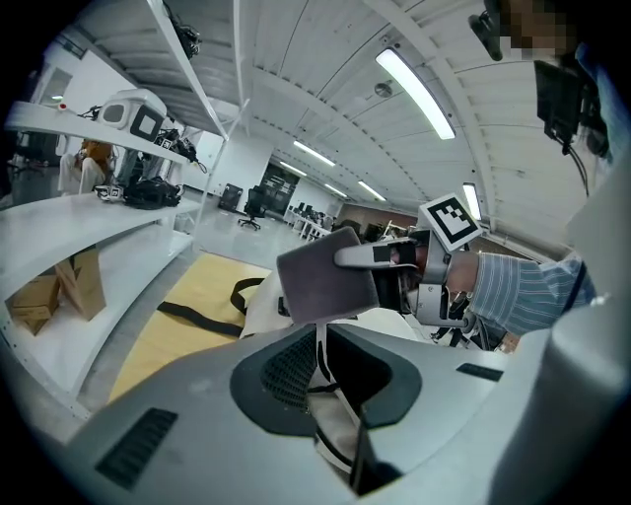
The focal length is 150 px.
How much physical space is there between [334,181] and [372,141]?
2.861 meters

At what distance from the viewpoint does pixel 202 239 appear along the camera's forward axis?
6.542ft

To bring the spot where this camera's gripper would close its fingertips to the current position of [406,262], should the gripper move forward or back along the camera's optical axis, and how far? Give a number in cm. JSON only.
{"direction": "forward", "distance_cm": 5.7}

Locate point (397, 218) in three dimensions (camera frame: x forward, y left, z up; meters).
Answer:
(4.624, -2.662, 1.122)

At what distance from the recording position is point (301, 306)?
20.5cm

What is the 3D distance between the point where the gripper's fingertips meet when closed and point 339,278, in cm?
10.2

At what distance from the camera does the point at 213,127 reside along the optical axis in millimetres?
1009

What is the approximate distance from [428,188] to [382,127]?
6.754ft

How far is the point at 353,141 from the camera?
2.833 meters

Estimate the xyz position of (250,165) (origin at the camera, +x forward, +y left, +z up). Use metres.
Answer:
(4.465, 2.323, 2.982)

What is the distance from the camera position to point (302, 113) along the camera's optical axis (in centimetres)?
248.7

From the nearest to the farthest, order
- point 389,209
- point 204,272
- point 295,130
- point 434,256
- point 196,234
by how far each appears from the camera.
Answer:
point 434,256 < point 204,272 < point 196,234 < point 295,130 < point 389,209

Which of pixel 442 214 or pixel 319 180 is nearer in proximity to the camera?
pixel 442 214

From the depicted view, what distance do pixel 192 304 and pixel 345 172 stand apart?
5.363 m

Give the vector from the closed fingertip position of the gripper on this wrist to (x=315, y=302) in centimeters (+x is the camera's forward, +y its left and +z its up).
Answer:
(9.5, 1.2, -1.8)

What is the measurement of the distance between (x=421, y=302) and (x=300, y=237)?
497.5 cm

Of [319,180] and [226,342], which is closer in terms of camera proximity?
[226,342]

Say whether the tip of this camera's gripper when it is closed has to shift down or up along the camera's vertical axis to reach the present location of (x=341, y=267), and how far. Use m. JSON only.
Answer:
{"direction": "up", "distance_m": 0.031}

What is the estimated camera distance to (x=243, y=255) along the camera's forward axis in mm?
2176

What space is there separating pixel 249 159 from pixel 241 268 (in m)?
5.520

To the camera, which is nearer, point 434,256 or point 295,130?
point 434,256

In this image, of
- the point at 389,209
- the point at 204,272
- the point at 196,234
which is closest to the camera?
the point at 204,272

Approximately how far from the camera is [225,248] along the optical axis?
2.119 metres

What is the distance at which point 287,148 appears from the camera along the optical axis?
14.799 ft

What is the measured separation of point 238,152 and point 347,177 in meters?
3.863

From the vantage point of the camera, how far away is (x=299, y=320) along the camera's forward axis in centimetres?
19.7

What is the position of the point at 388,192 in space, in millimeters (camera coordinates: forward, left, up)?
(4551, -2355, 1979)
